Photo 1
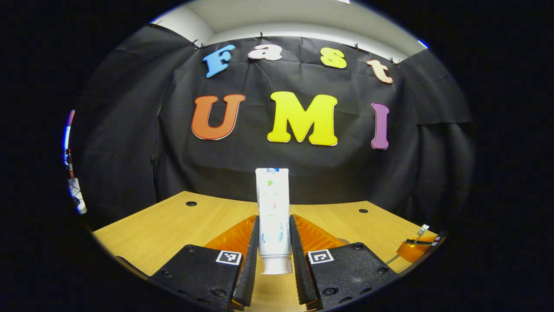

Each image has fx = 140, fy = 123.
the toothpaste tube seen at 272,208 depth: 12.0 centimetres
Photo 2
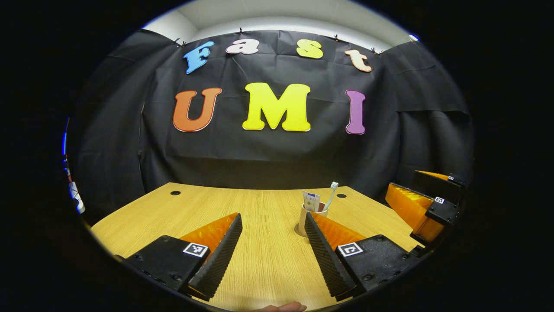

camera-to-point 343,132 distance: 60.6 centimetres
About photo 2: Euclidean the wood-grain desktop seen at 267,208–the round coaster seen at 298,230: 16.5 centimetres
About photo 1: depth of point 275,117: 61.8 centimetres
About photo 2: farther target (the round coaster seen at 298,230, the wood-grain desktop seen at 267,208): the wood-grain desktop
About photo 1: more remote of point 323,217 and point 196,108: point 196,108
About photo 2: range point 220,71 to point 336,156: 75.9 centimetres
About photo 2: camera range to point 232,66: 53.0 centimetres
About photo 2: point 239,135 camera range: 57.6 centimetres
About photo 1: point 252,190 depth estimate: 63.5 centimetres
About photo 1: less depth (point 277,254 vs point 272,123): point 277,254
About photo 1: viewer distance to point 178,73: 55.1 centimetres
